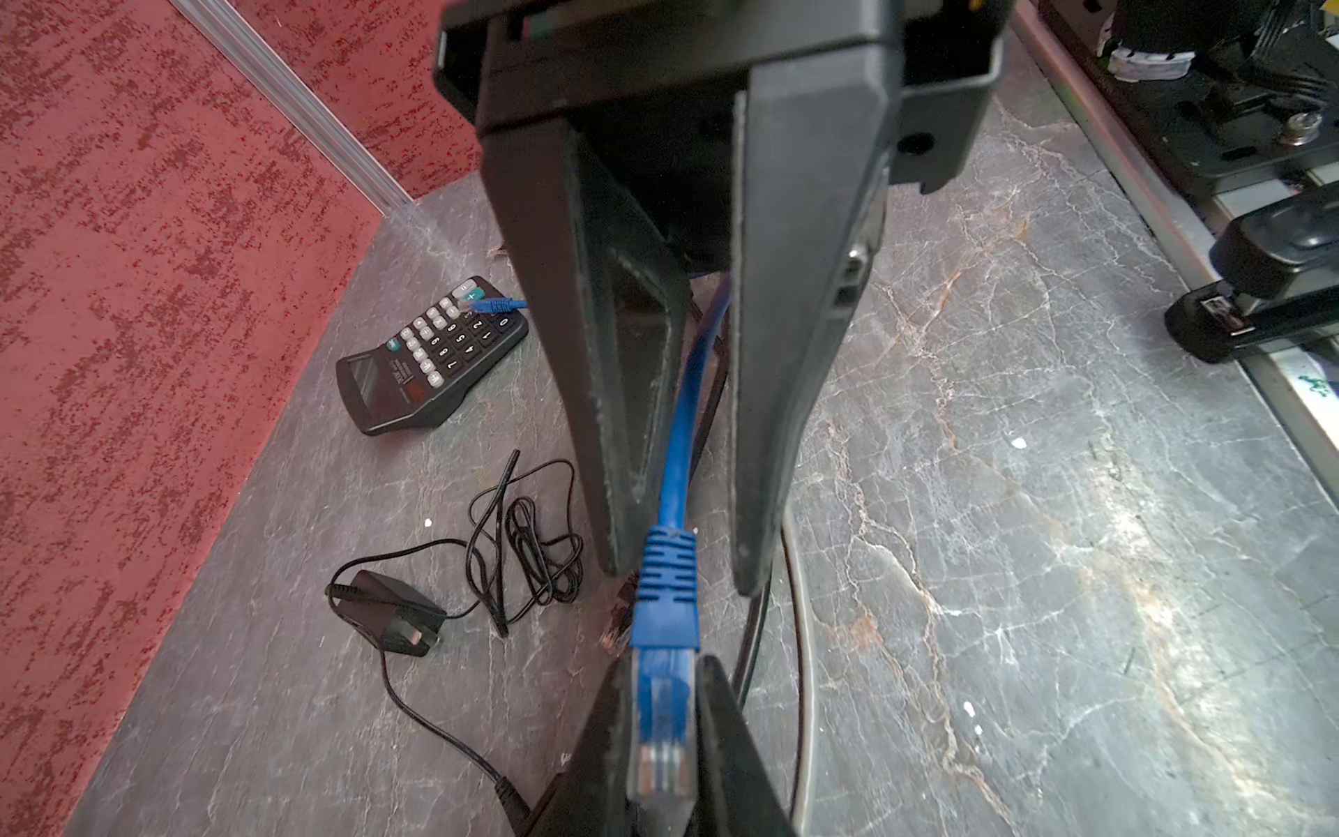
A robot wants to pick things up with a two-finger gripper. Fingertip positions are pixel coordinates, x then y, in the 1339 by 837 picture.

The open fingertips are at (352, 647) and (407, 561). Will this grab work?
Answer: Yes

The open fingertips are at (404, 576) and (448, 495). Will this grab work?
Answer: No

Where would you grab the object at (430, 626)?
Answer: [[368, 658], [417, 573]]

